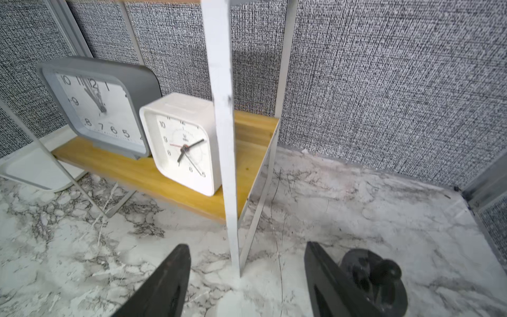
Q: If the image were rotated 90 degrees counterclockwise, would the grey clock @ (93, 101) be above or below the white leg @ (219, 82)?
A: below
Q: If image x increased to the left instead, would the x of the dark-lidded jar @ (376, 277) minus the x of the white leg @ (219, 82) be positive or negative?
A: negative
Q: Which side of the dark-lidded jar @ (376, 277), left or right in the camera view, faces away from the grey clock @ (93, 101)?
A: right
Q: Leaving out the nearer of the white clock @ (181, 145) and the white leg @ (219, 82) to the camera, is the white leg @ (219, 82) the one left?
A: no
